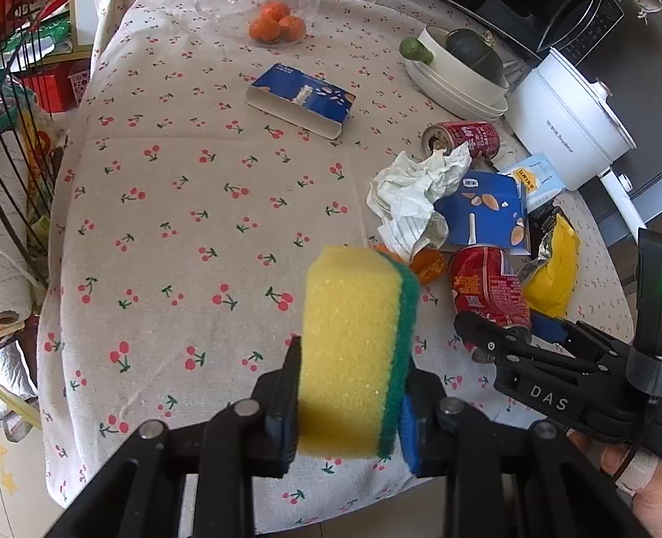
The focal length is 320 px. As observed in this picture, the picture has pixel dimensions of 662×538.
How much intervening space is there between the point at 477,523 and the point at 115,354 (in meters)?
0.18

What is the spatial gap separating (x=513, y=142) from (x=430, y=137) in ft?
0.82

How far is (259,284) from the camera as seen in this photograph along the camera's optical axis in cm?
20.0

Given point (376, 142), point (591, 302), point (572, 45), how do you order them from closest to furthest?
1. point (376, 142)
2. point (591, 302)
3. point (572, 45)

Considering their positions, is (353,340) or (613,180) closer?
(353,340)

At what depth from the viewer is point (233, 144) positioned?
0.24 meters

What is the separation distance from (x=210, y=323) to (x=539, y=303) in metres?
0.29

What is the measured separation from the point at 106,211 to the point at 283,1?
38.6cm

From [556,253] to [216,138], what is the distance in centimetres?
33.6

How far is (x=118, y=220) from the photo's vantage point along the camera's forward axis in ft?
0.59

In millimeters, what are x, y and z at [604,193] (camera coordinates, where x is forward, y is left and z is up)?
(529, -634, 176)

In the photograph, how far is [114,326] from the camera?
0.15 meters

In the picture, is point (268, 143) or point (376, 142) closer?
point (268, 143)

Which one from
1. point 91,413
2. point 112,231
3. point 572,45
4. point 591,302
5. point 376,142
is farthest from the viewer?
point 572,45

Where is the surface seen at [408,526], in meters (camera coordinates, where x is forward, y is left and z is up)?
(0.426, -0.132, -0.465)

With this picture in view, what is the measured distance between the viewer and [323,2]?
1.202 feet

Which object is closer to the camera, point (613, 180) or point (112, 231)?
point (112, 231)

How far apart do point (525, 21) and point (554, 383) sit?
24.17 inches

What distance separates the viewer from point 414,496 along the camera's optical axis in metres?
0.45

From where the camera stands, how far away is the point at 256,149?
24.3 centimetres

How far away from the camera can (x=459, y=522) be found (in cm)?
4.1

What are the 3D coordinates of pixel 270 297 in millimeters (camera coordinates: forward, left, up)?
(199, 38, -18)

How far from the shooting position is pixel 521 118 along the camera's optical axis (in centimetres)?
41.9
